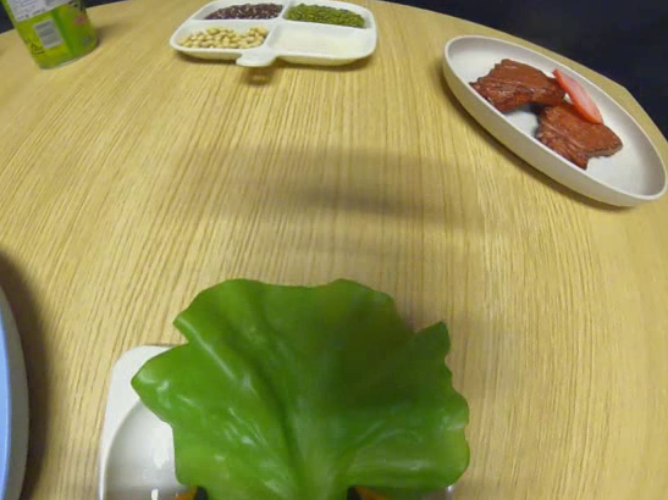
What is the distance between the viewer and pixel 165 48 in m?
0.275

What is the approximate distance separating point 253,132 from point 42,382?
186 mm

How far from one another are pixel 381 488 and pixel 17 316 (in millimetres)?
188

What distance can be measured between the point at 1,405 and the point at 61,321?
55 mm

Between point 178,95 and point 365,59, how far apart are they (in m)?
0.142

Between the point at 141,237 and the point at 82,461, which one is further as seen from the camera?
the point at 141,237

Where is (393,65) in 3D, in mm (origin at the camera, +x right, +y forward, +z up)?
(50, 280, 168)

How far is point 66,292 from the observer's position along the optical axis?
0.516 ft

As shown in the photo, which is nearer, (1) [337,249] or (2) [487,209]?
(1) [337,249]

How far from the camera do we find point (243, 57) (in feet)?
0.755

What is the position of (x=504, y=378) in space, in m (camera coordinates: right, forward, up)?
(0.079, 0.161, -0.062)

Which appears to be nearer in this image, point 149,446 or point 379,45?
point 149,446

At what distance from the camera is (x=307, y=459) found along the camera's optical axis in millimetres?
114

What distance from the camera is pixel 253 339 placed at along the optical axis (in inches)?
5.17

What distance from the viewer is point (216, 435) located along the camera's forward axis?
0.117m

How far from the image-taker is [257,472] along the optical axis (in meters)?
0.112

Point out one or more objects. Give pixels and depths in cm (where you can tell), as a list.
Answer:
- round wooden table (244, 199): 19.3 cm
- green bottle (47, 6)
- white tray (134, 455): 12.0 cm
- leafy greens (299, 394): 12.4 cm
- white oval dish (629, 175)

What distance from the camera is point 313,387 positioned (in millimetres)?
125
